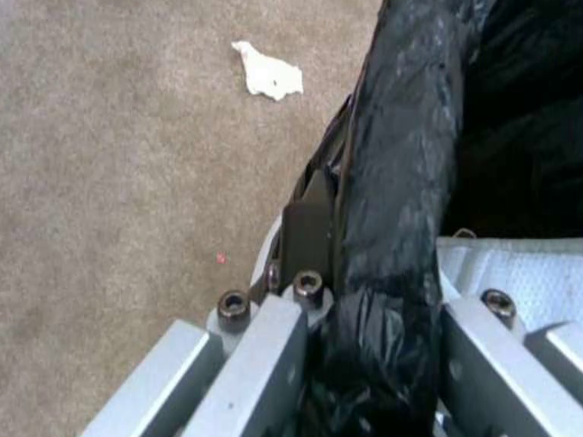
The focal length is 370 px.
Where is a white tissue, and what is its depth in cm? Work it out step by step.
Location: (268, 75)
Opposite edges: (253, 94), (272, 57)
Span in the image = sqrt((272 - 253)**2 + (94 - 57)**2) = 42 px
Actual span ~ 6.7 cm
Depth = focal length * actual span / span in the image = 370 * 6.7 / 42 = 59.0 cm
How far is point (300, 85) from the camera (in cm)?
64.7
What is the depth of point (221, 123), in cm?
57.2
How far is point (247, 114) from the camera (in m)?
0.59
